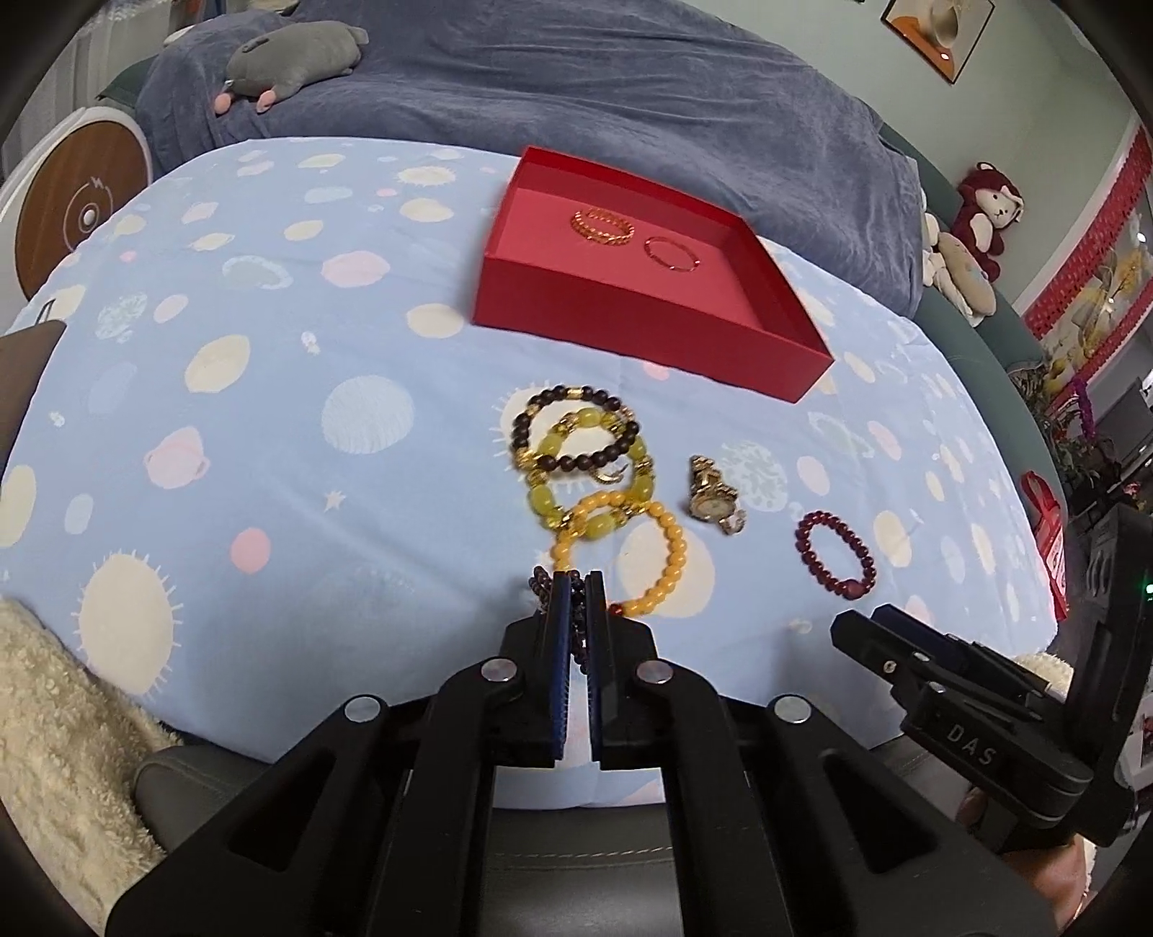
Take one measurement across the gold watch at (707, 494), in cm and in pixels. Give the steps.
Actual span ≈ 2.4 cm
Edges: (690, 494), (739, 496)
Apparent span = √((739 - 690)² + (496 - 494)²) = 49 px
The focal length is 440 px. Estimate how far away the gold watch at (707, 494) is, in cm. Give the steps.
Distance = focal length × actual span / apparent span = 440 × 2.4 / 49 = 21.6 cm
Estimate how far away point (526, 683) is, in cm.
7.4
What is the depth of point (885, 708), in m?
0.185
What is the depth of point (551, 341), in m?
0.259
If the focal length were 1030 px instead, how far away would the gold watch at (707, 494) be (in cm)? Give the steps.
Distance = focal length × actual span / apparent span = 1030 × 2.4 / 49 = 50.4 cm
